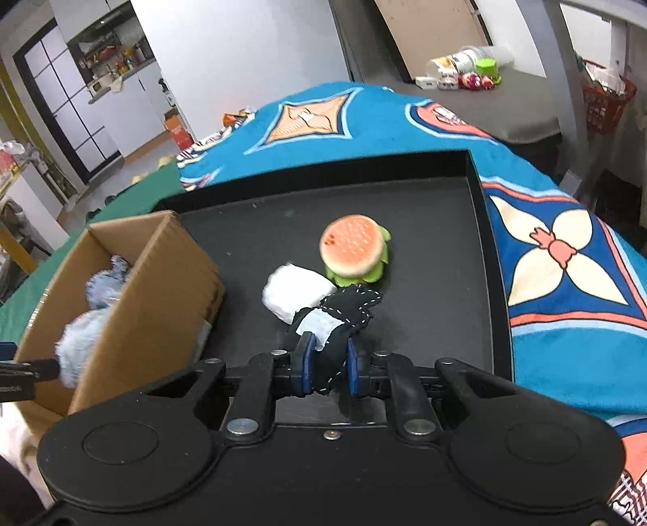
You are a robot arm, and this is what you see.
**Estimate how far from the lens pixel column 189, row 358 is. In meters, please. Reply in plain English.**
The distance from the camera to pixel column 189, row 358 is 0.204 m.

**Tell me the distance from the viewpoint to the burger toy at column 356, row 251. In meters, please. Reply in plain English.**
From the lens, the burger toy at column 356, row 251 is about 0.214 m away.

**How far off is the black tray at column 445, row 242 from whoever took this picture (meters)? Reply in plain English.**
Measured from the camera, the black tray at column 445, row 242 is 0.233 m away.

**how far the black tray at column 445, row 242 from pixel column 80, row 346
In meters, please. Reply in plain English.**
Taking depth into account, the black tray at column 445, row 242 and pixel column 80, row 346 are 0.309 m apart.

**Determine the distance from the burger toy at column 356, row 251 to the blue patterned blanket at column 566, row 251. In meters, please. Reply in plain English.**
A string stretched from the burger toy at column 356, row 251 to the blue patterned blanket at column 566, row 251 would measure 0.177 m.

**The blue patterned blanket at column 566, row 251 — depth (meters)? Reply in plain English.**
From the viewpoint of this photo, the blue patterned blanket at column 566, row 251 is 0.193 m away.

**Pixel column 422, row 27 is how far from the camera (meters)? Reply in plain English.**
In this image, the depth of pixel column 422, row 27 is roughly 0.537 m.

